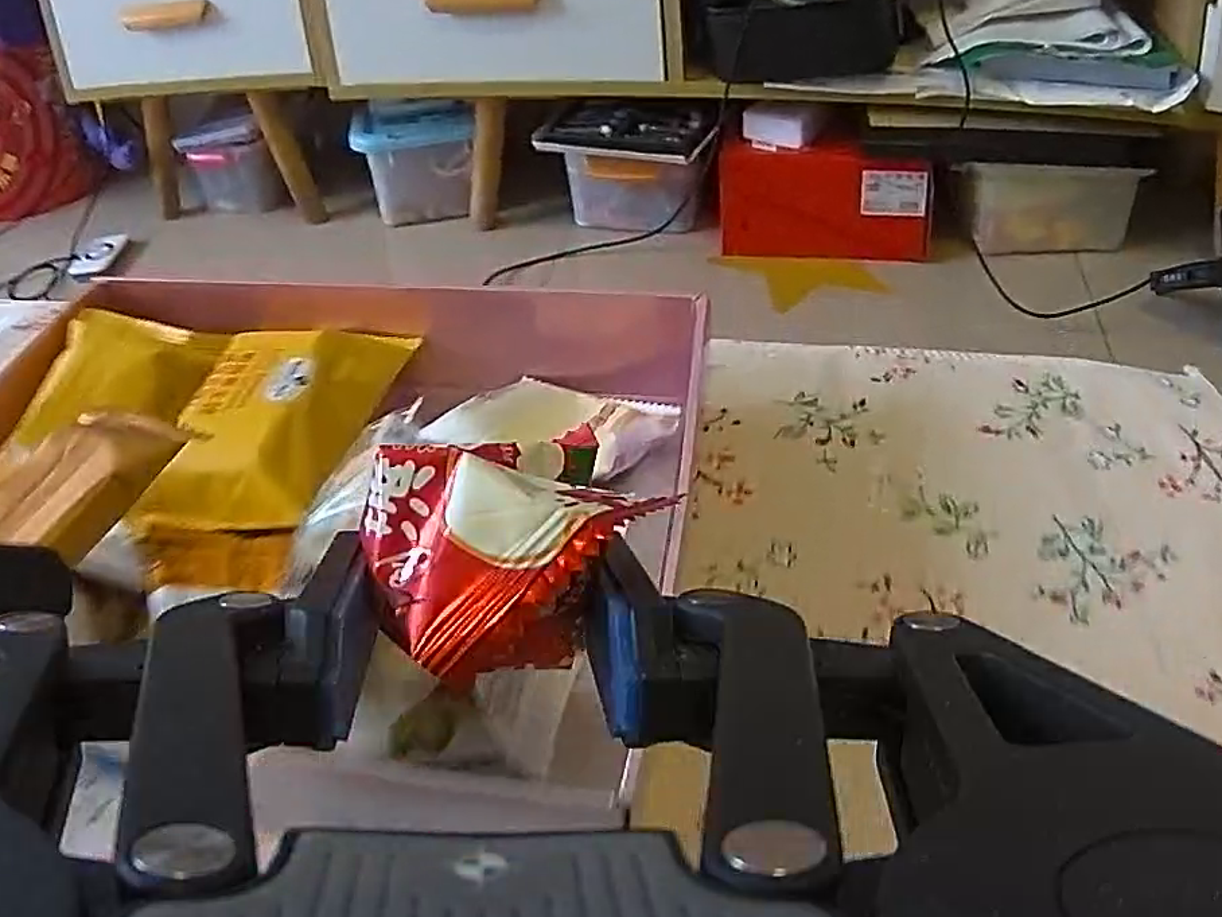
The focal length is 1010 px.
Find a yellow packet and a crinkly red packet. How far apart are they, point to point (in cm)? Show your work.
Yellow packet: pixel (279, 408), depth ≈ 30.9 cm
Crinkly red packet: pixel (481, 554), depth ≈ 11.4 cm
Gap in the image plane ≈ 6.2 cm
Depth gap = 30.9 - 11.4 = 19.5 cm
Straight-line distance = sqrt(gap in the image plane^2 + depth gap^2) = sqrt(6.2^2 + 19.5^2) = 20.5 cm
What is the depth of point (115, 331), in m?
0.355
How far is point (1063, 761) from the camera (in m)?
0.059
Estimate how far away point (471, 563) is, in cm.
11.4
